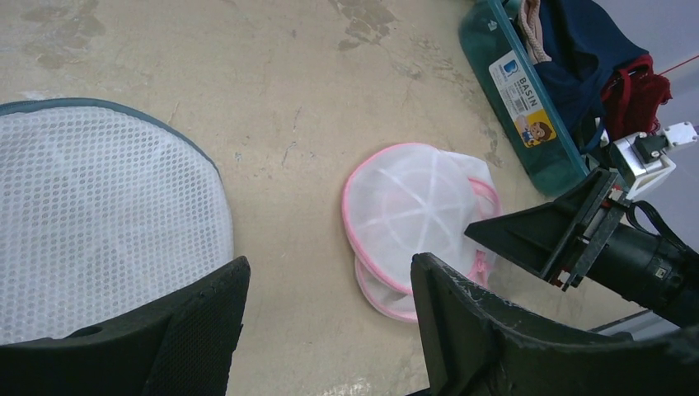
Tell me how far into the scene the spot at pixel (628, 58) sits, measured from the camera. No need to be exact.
0.48 m.
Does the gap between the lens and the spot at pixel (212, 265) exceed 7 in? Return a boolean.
True
